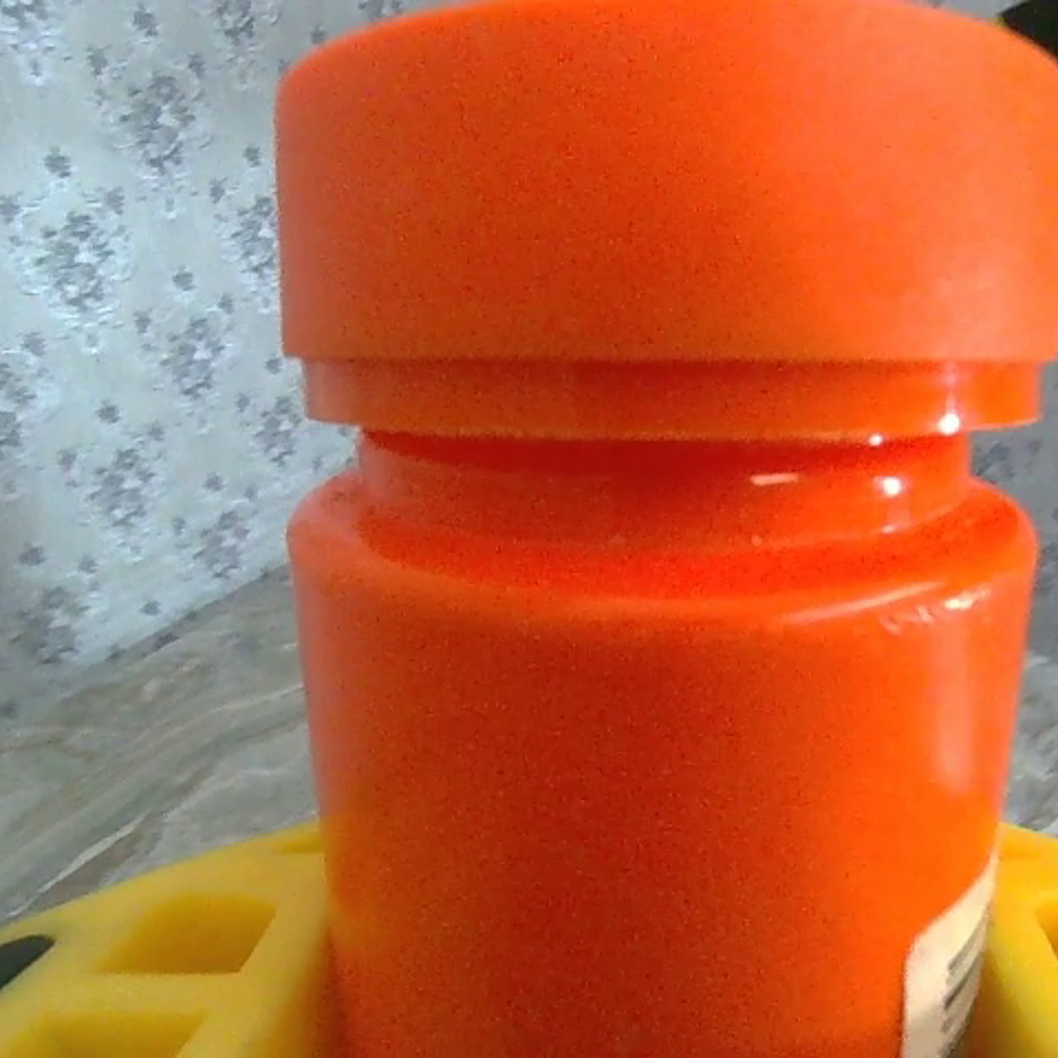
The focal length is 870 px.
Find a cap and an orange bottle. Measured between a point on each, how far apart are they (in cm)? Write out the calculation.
Cap: pixel (576, 219), depth: about 4.1 cm
Orange bottle: pixel (668, 287), depth: about 4.2 cm
Offset in the image plane: about 0.6 cm
Depth offset = 4.2 - 4.1 = 0.1 cm
Distance = sqrt(offset in the image plane^2 + depth offset^2) = sqrt(0.6^2 + 0.1^2) = 0.6 cm
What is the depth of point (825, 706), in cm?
4.5
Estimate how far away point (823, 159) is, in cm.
4.1
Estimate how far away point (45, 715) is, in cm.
47.0
